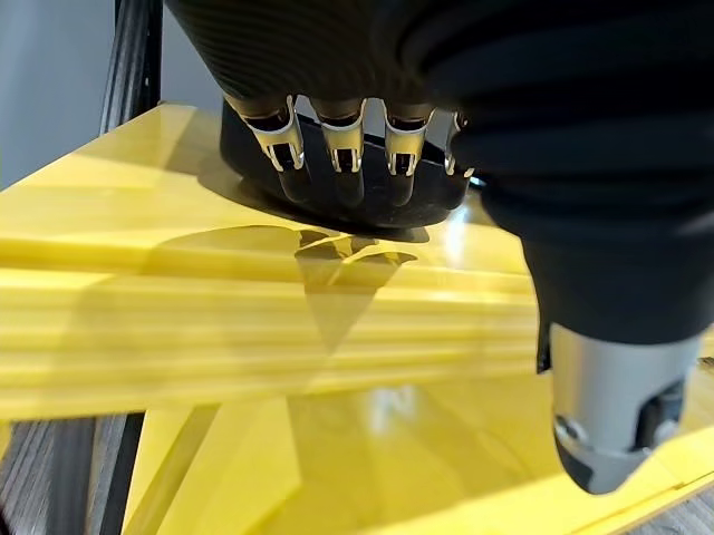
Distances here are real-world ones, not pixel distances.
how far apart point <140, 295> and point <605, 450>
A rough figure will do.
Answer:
13 centimetres.
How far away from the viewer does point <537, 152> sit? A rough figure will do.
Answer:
6 centimetres.
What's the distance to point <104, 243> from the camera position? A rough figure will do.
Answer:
10 centimetres.
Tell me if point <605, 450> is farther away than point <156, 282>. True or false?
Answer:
False.
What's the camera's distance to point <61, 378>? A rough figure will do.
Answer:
11 centimetres.
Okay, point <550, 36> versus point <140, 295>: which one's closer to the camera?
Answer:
Point <550, 36>.
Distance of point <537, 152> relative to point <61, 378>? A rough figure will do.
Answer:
14 centimetres.
